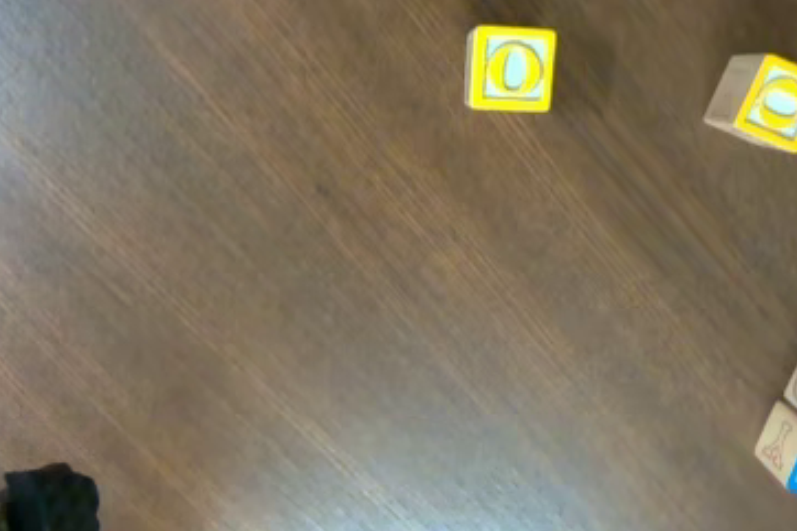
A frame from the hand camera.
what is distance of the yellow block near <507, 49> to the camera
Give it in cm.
26.6 cm.

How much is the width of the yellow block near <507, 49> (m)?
0.032 m.

